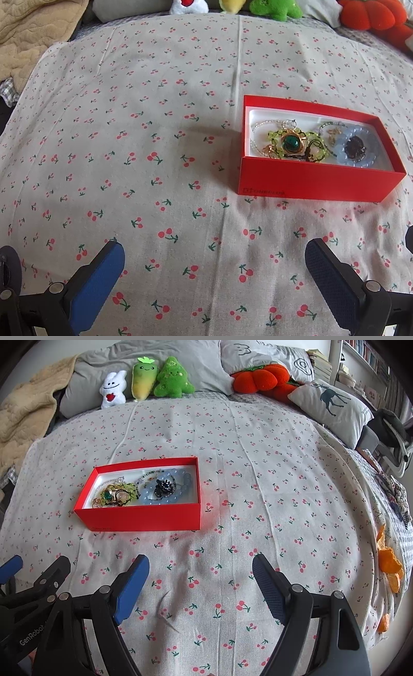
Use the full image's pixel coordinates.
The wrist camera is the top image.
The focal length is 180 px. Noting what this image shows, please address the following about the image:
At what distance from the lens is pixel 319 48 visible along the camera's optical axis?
14.35 inches

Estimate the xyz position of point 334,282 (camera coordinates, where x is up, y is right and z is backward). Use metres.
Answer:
(-0.049, 0.054, -0.070)

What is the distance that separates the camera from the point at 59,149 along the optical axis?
0.263 metres

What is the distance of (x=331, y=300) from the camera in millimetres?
69

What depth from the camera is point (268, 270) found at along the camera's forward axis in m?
0.166

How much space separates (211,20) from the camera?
408mm

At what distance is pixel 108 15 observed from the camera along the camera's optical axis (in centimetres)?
61.3

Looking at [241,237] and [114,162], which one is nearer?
[241,237]

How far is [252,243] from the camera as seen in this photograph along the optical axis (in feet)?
0.604

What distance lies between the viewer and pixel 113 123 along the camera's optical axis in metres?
0.279

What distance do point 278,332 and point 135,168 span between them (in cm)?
21.5

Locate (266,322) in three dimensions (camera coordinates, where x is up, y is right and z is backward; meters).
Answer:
(-0.125, 0.048, -0.135)

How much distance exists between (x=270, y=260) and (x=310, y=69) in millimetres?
340

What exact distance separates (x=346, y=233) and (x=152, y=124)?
10.36 inches

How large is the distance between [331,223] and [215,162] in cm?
14.2

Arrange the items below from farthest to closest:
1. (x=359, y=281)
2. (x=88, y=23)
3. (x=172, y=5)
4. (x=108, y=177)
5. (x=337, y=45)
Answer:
(x=88, y=23) → (x=172, y=5) → (x=337, y=45) → (x=108, y=177) → (x=359, y=281)

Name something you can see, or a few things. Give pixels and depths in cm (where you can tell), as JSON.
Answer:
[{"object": "red box", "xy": [311, 184], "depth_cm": 18.5}, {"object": "pale blue bead bracelet", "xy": [347, 157]}, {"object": "green-stone pendant", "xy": [291, 143], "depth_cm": 19.2}]

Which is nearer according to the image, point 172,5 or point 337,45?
point 337,45
